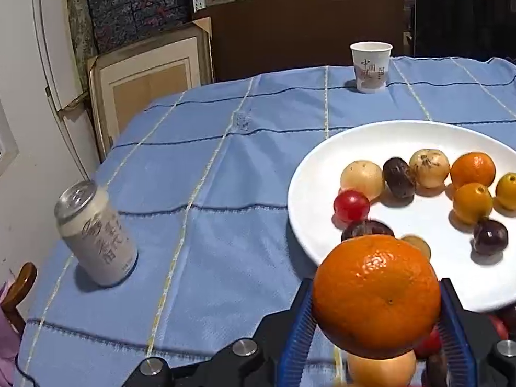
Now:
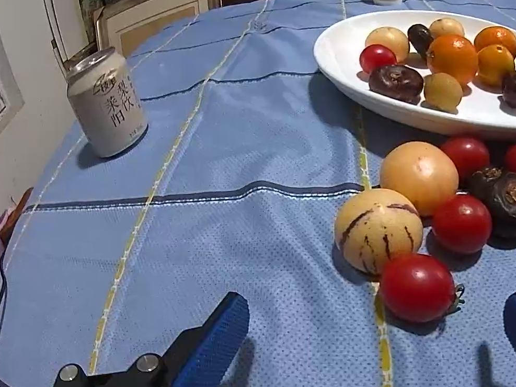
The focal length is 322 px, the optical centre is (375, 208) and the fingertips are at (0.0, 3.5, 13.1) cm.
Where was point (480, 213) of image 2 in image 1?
out of view
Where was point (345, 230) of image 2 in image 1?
out of view
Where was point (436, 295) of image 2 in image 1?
out of view
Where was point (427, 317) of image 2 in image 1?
out of view
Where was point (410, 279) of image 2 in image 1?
out of view
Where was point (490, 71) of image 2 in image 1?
[465, 211]
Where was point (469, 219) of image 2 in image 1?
out of view
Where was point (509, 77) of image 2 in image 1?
[484, 219]
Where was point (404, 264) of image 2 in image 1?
out of view
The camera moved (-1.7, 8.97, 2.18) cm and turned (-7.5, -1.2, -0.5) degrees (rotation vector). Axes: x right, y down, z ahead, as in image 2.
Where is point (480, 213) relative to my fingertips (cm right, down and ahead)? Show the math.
Match in image 1: out of view, so can't triangulate
Depth ≈ 14.6 cm
Right of the camera = (x − centre x) × depth ÷ focal length = (480 − 375) × 14.6 ÷ 322 = 4.8 cm
Down from the camera = (y − centre y) × depth ÷ focal length = (213 − 208) × 14.6 ÷ 322 = 0.2 cm
From the fingertips = (right, down, depth) − fingertips = (4.8, 0.2, 14.6) − (0.0, 3.5, 13.1) = (4.8, -3.3, 1.5) cm
Is that point where the fingertips would close? no
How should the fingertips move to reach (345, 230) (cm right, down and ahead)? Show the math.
Match in image 1: out of view, so can't triangulate
Depth ≈ 14.3 cm
Right of the camera = (x − centre x) × depth ÷ focal length = (345 − 375) × 14.3 ÷ 322 = -1.3 cm
Down from the camera = (y − centre y) × depth ÷ focal length = (230 − 208) × 14.3 ÷ 322 = 1.0 cm
From the fingertips = (right, down, depth) − fingertips = (-1.3, 1.0, 14.3) − (0.0, 3.5, 13.1) = (-1.3, -2.5, 1.2) cm
Is that point where the fingertips would close? no
